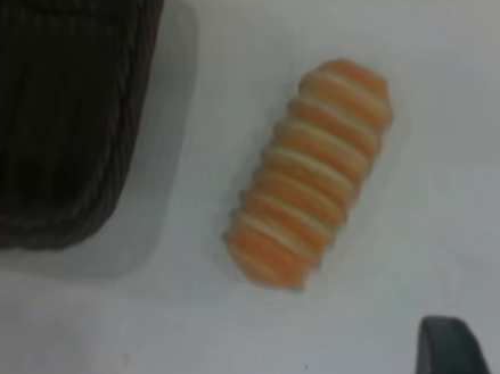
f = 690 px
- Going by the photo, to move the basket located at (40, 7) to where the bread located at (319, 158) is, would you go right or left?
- right
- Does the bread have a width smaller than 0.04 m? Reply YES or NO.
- NO
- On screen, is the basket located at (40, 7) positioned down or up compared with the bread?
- up
